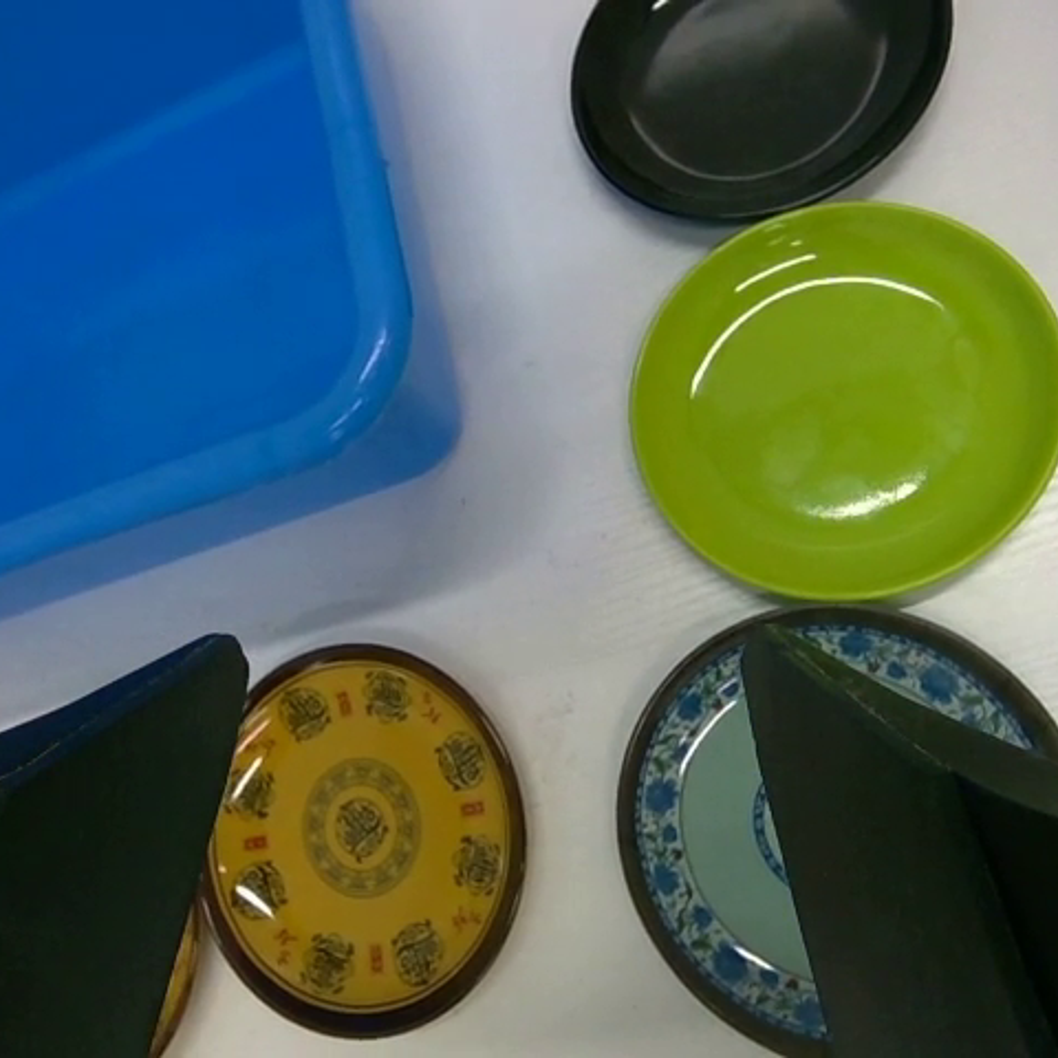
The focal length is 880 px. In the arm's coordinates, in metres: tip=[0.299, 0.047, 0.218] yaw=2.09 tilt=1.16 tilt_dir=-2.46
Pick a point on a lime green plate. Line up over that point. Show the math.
Lime green plate: at (854, 384)
Going straight down, the gripper lands at: (684, 708)
Gap right in the image ≈ 0.070 m
Gap up in the image ≈ 0.116 m
Image right, in the arm's axes = (cos(yaw), sin(yaw)) = (cos(2.09), sin(2.09)) = (-0.496, 0.868)
Image up, in the arm's axes = (-sin(yaw), cos(yaw)) = (-0.868, -0.496)
Move = gap right · image right + gap up · image up = 0.070 · (-0.496, 0.868) + 0.116 · (-0.868, -0.496) = (-0.135, 0.003) m
Target = tip + move = (0.299, 0.047) + (-0.135, 0.003) = (0.164, 0.050) m
Distance to move = √((-0.135)² + 0.003²) = 0.135 m
Lined up before moving (within 0.02 m)? 0.135 ≥ 0.02, so no
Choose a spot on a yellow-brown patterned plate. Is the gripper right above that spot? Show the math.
Yellow-brown patterned plate: at (364, 882)
Going straight down, the gripper lands at: (684, 708)
Gap right in the image ≈ -0.134 m
Gap up in the image ≈ -0.065 m
Image right, in the arm's axes = (cos(yaw), sin(yaw)) = (cos(2.09), sin(2.09)) = (-0.496, 0.868)
Image up, in the arm's axes = (-sin(yaw), cos(yaw)) = (-0.868, -0.496)
Move = gap right · image right + gap up · image up = -0.134 · (-0.496, 0.868) + (-0.065) · (-0.868, -0.496) = (0.123, -0.084) m
Target = tip + move = (0.299, 0.047) + (0.123, -0.084) = (0.422, -0.037) m
Distance to move = √(0.123² + (-0.084)²) = 0.149 m
Lined up (within 0.02 m)? 0.149 ≥ 0.02, so no
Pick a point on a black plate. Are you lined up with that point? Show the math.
Black plate: at (717, 109)
Going straight down, the gripper lands at: (684, 708)
Gap right in the image ≈ 0.030 m
Gap up in the image ≈ 0.241 m
Image right, in the arm's axes = (cos(yaw), sin(yaw)) = (cos(2.09), sin(2.09)) = (-0.496, 0.868)
Image up, in the arm's axes = (-sin(yaw), cos(yaw)) = (-0.868, -0.496)
Move = gap right · image right + gap up · image up = 0.030 · (-0.496, 0.868) + 0.241 · (-0.868, -0.496) = (-0.224, -0.093) m
Target = tip + move = (0.299, 0.047) + (-0.224, -0.093) = (0.075, -0.046) m
Distance to move = √((-0.224)² + (-0.093)²) = 0.243 m
Lined up (within 0.02 m)? 0.243 ≥ 0.02, so no
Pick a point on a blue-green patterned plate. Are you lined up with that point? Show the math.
Blue-green patterned plate: at (702, 858)
Going straight down, the gripper lands at: (684, 708)
Gap right in the image ≈ 0.002 m
Gap up in the image ≈ -0.052 m
Image right, in the arm's axes = (cos(yaw), sin(yaw)) = (cos(2.09), sin(2.09)) = (-0.496, 0.868)
Image up, in the arm's axes = (-sin(yaw), cos(yaw)) = (-0.868, -0.496)
Move = gap right · image right + gap up · image up = 0.002 · (-0.496, 0.868) + (-0.052) · (-0.868, -0.496) = (0.044, 0.028) m
Target = tip + move = (0.299, 0.047) + (0.044, 0.028) = (0.343, 0.075) m
Distance to move = √(0.044² + 0.028²) = 0.052 m
Lined up (within 0.02 m)? 0.052 ≥ 0.02, so no
